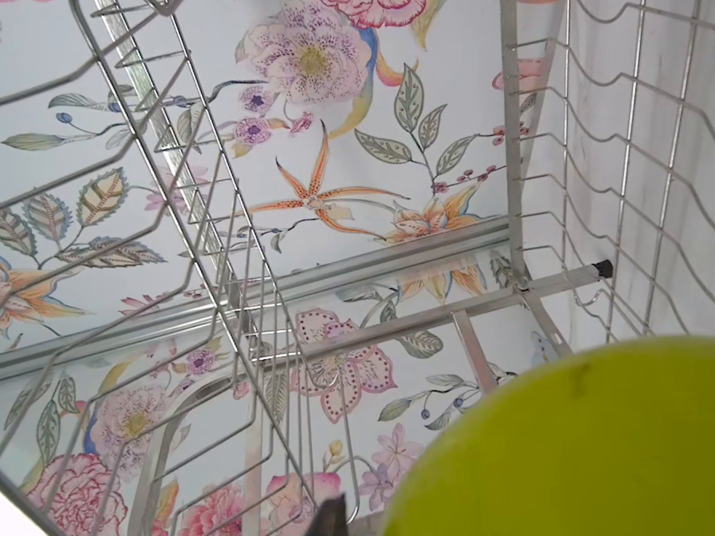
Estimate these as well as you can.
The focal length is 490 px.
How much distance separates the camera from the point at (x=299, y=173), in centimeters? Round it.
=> Maybe 59 cm.
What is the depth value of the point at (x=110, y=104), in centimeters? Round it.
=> 47 cm from the camera.
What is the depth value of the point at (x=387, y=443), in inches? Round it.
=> The point at (x=387, y=443) sits about 26 in away.
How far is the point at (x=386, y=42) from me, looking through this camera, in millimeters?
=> The depth is 467 mm.
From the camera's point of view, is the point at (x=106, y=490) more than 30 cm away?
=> yep
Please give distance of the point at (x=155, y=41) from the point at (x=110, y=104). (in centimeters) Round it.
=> Just about 8 cm.
